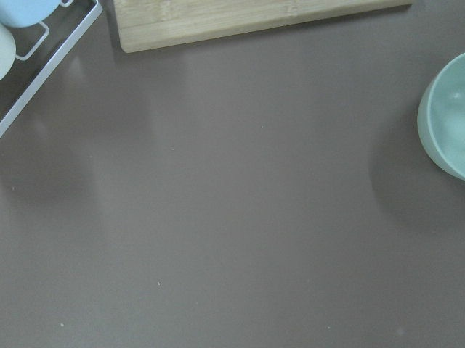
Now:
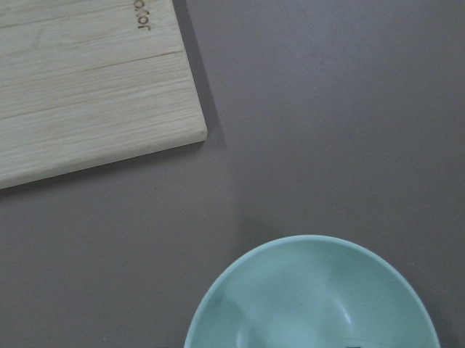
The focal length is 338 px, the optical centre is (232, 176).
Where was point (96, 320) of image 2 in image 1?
[346, 104]
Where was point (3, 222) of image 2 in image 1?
[292, 45]
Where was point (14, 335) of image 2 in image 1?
[302, 108]
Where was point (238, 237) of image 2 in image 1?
[429, 65]
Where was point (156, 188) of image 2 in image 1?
[381, 32]
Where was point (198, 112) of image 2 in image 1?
out of view
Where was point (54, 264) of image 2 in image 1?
[322, 71]
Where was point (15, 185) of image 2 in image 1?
[302, 22]
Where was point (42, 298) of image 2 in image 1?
[316, 89]
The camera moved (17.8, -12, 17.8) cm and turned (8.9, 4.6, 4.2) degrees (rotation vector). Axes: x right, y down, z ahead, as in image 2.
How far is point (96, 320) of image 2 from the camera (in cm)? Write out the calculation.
Same point in image 1: (346, 104)
Lens distortion: small
With the camera's turn undone = (346, 104) rotated by (-8.9, -4.6, -4.2) degrees = (311, 152)
Parallax in x = 311 - 96 = 215 px
Pixels from centre = 311 - 232 = 79 px
Depth = (focal length · move right - pixels from centre · move ahead) / parallax = (338 · 17.8 - 79 · 17.8) / 215 = (6016.4 - 1406.2) / 215 = 4610.2 / 215 = 21.4 cm
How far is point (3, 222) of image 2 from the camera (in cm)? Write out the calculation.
Same point in image 1: (292, 45)
Lens distortion: small
With the camera's turn undone = (292, 45) rotated by (-8.9, -4.6, -4.2) degrees = (255, 101)
Parallax in x = 255 - 3 = 252 px
Pixels from centre = 255 - 232 = 23 px
Depth = (focal length · move right - pixels from centre · move ahead) / parallax = (338 · 17.8 - 23 · 17.8) / 252 = (6016.4 - 409.4) / 252 = 5607 / 252 = 22.2 cm
